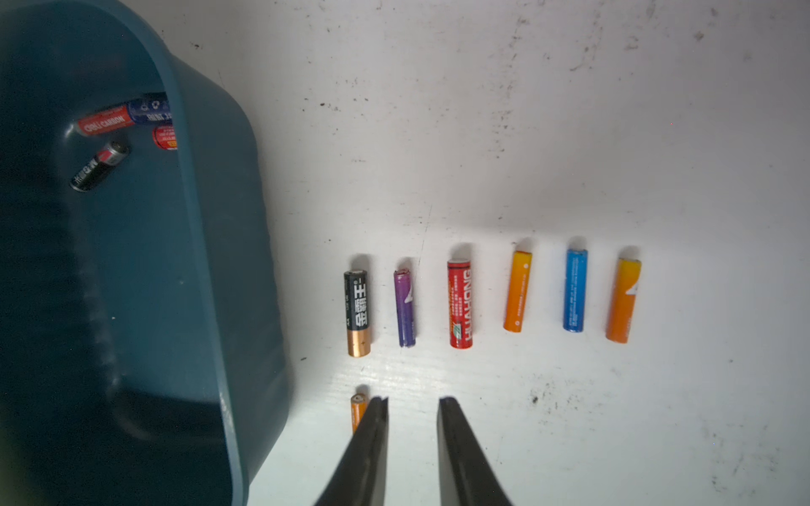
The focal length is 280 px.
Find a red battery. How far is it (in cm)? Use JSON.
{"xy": [460, 275], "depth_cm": 15.5}
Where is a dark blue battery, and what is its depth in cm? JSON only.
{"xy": [578, 255], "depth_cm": 15.1}
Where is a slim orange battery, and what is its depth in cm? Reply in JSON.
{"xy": [358, 399], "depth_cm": 18.1}
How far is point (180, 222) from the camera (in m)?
0.180
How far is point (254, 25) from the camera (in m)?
0.162
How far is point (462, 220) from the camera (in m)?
0.163
